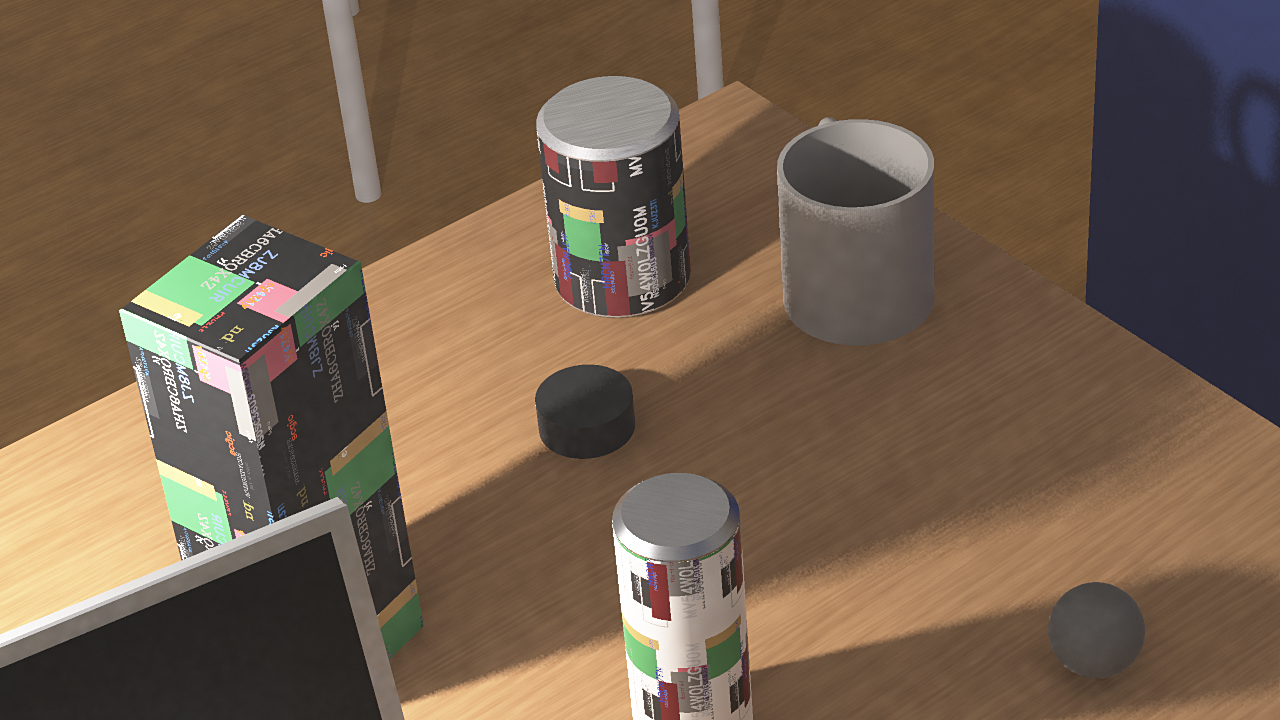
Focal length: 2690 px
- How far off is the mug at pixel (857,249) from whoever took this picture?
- 1.36 m.
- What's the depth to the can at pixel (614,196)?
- Roughly 1.37 m from the viewpoint.
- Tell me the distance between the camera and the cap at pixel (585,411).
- That's 1.34 m.
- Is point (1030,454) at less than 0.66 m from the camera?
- no
